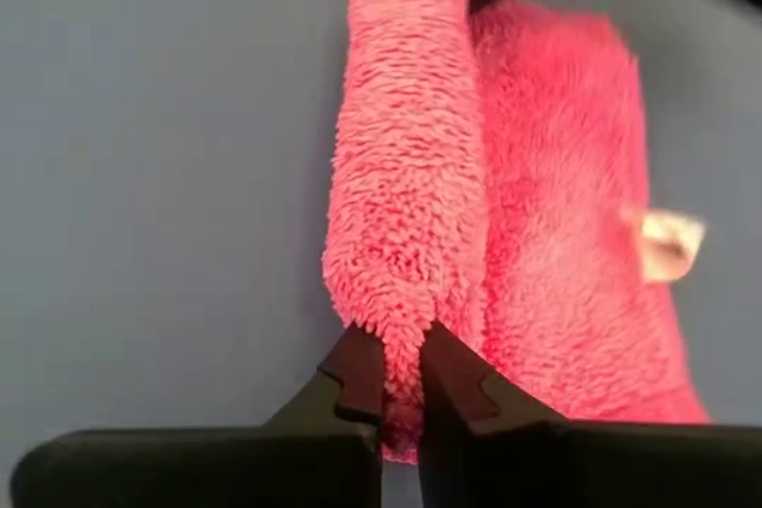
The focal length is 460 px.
[request] How long is a straight line from the fingertips to the towel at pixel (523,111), in centimeters?
[reply] 8.2
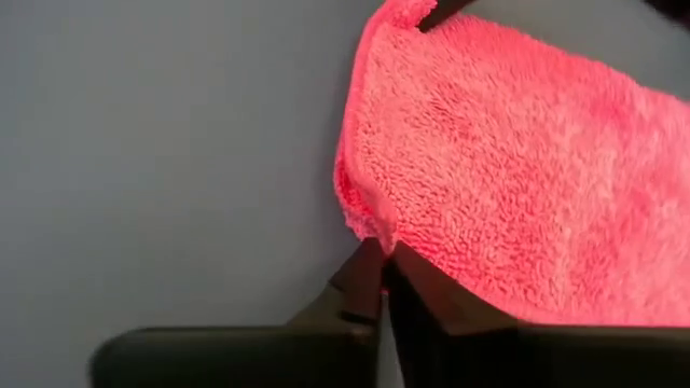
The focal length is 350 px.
[request] How long is a straight line from the fingertips to the towel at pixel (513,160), in centimeters?
[reply] 7.7
